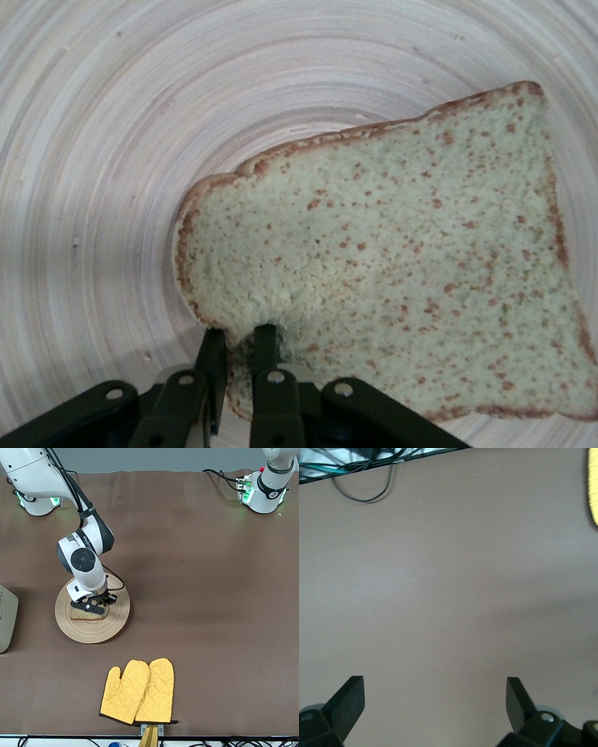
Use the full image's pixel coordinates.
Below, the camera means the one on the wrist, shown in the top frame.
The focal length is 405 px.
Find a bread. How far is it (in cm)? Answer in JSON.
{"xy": [400, 261], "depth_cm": 14.3}
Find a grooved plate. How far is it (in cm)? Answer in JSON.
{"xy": [68, 188], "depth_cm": 14.6}
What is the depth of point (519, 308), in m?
0.146
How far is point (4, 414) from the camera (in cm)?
15.6
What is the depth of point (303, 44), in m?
0.148
